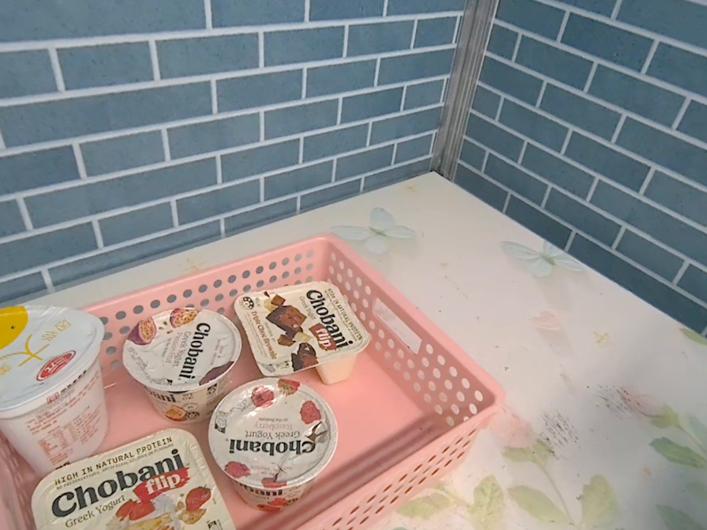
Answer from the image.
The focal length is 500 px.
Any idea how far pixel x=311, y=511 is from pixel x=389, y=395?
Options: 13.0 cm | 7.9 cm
13.0 cm
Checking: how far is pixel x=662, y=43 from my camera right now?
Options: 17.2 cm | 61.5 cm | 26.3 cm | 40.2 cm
61.5 cm
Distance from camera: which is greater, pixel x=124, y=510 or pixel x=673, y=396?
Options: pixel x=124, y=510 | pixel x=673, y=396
pixel x=673, y=396
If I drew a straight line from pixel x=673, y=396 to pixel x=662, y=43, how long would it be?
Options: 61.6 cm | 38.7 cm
38.7 cm
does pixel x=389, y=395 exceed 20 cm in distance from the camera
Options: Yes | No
Yes
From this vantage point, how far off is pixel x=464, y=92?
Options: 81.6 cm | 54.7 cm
81.6 cm
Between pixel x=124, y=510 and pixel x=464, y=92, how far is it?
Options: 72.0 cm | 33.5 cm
72.0 cm
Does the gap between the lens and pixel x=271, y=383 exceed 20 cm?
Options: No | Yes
Yes
